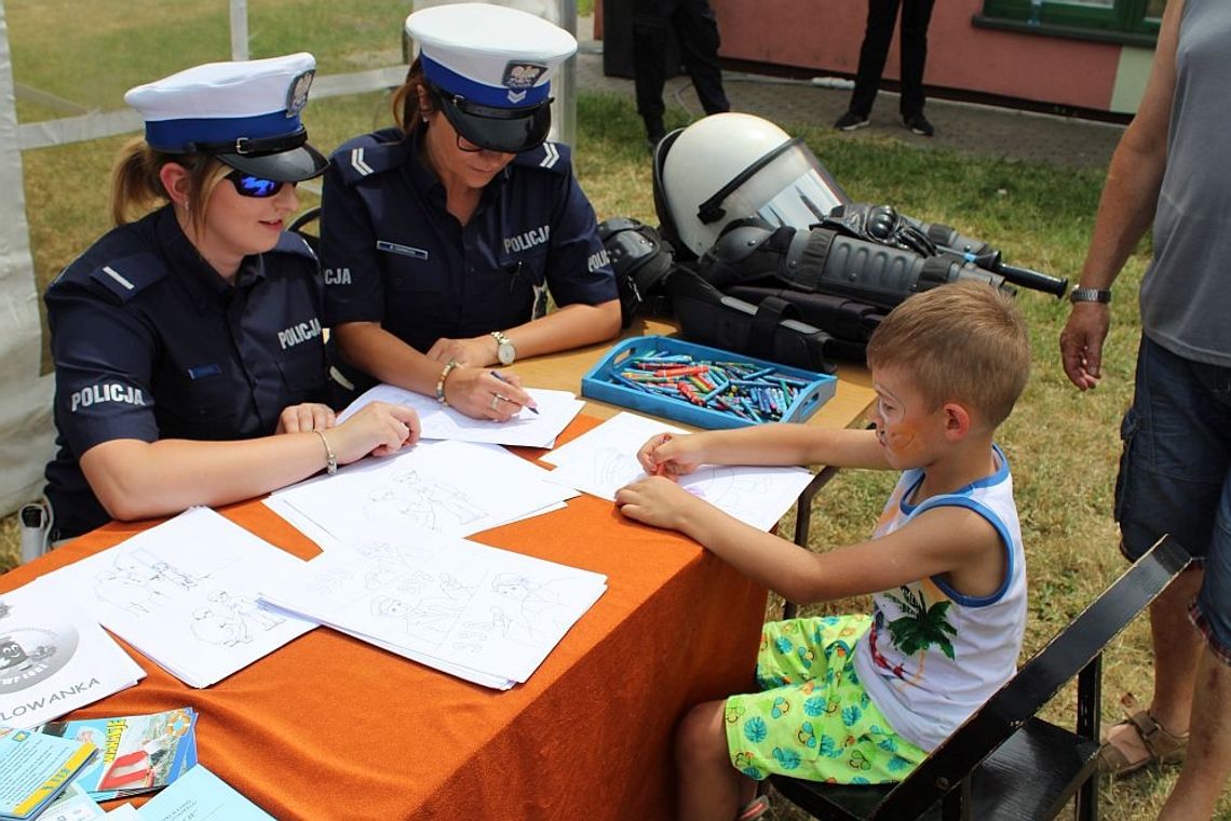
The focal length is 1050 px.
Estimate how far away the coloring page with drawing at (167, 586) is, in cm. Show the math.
Endpoints: (49, 575), (316, 626)
Real size ≈ 37.3 cm
Size in the image = √((316 − 49)² + (626 − 575)²) = 272 px
Distance from the camera = focal length × real size ÷ size in the image = 1050 × 37.3 ÷ 272 = 144.0 cm
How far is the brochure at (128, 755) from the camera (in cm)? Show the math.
Endpoints: (42, 730), (197, 713)
Real size ≈ 17.4 cm
Size in the image = √((197 − 42)² + (730 − 713)²) = 156 px
Distance from the camera = focal length × real size ÷ size in the image = 1050 × 17.4 ÷ 156 = 117.1 cm
